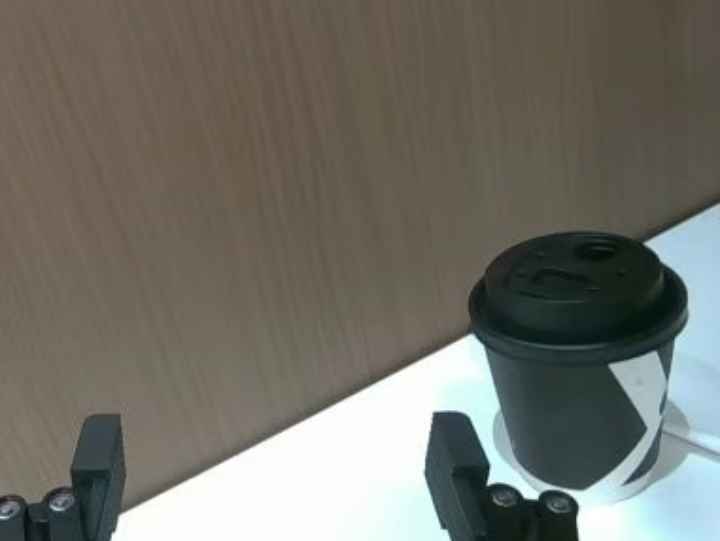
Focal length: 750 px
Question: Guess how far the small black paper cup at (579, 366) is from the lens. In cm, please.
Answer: about 29.4 centimetres

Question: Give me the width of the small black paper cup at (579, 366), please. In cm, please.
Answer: about 7.2 centimetres

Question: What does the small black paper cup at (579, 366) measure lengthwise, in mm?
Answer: about 117 millimetres

